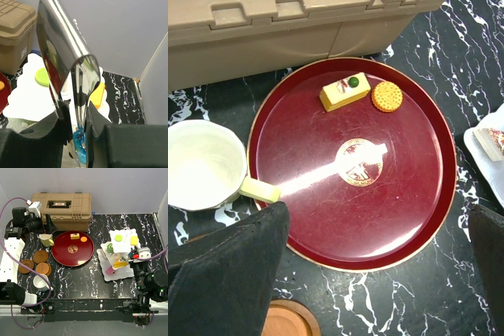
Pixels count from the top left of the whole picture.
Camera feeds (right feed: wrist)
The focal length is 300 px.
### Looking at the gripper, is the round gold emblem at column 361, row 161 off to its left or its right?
Left.

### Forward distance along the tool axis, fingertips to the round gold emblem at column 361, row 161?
21.2 cm.

